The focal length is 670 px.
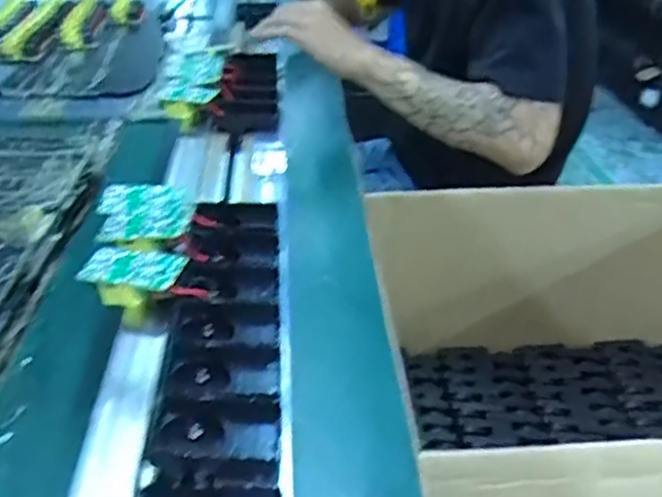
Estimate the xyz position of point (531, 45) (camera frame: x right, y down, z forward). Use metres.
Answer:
(0.223, -0.226, 0.743)

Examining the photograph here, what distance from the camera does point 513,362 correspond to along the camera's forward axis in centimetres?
91.6

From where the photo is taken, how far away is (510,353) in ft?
3.039

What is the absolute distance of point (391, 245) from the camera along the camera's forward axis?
2.816 feet

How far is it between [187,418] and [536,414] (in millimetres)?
572

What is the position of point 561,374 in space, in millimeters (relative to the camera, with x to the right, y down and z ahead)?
(310, 169, 899)

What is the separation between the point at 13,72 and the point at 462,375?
2.498 ft

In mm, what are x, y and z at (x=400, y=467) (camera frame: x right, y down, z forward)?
(45, 143, 436)

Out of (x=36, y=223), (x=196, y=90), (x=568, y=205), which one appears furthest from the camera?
(x=568, y=205)

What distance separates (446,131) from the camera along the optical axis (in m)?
0.810

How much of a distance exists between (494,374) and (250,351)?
1.852 feet

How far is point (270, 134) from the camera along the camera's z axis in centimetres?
70.2

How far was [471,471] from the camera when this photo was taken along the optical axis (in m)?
0.470

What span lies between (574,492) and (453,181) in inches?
19.07

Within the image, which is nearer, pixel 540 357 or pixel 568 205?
pixel 568 205

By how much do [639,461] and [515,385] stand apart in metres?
0.396

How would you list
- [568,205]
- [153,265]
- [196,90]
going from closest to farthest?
[153,265] → [196,90] → [568,205]

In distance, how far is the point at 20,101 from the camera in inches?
35.19

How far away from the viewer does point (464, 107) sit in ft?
2.561

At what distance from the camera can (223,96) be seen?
2.446ft

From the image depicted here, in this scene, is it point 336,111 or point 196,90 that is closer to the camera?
point 196,90

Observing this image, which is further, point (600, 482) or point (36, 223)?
point (36, 223)

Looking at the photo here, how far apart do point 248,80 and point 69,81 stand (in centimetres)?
29.4
